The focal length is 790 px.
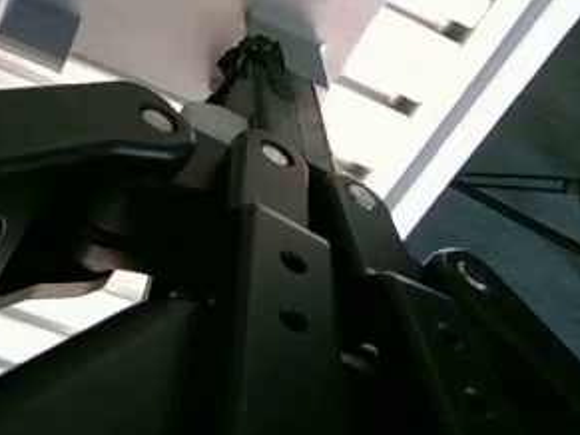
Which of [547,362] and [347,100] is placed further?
[347,100]

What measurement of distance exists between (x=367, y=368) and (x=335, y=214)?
30 mm

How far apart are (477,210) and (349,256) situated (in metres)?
1.384

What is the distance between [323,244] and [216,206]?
1.7 cm

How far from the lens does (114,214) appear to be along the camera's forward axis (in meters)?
0.110

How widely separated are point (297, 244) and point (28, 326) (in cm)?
35.5

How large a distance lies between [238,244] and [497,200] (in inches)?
46.21

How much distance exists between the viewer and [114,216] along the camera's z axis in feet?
0.360

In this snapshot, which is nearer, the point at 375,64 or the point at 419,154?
the point at 375,64

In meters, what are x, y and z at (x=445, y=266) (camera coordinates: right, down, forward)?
(0.024, 0.007, 0.126)

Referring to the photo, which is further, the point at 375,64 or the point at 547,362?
the point at 375,64

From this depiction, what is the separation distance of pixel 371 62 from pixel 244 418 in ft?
0.943

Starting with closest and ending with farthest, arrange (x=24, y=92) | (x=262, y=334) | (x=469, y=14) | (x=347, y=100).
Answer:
1. (x=262, y=334)
2. (x=24, y=92)
3. (x=469, y=14)
4. (x=347, y=100)

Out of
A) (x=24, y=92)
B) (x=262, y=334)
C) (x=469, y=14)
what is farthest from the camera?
(x=469, y=14)

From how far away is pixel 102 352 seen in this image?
3.13 inches

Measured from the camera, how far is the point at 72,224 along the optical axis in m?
0.108

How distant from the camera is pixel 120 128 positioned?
0.107 m

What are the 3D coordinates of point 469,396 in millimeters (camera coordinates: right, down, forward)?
(20, 19, 91)

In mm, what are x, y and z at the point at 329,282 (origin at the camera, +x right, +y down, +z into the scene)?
(5, 8, 98)

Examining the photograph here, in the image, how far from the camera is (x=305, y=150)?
139 mm

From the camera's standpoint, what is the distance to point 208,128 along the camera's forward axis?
0.131m

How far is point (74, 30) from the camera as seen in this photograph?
30.4 centimetres

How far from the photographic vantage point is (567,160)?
142.8cm
